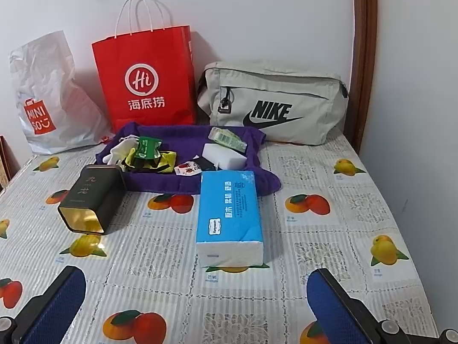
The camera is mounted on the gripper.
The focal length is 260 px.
Q1. What distance separates the blue tissue pack from the camera?
A) 34 cm
B) 119 cm
C) 63 cm
D) 18 cm
A1. A

Q2. Find the true width of the blue tissue pack.
A) 4 cm
B) 1 cm
C) 8 cm
D) 2 cm
A2. C

Q3. distance camera the grey Nike bag
A) 113 cm
B) 56 cm
A3. B

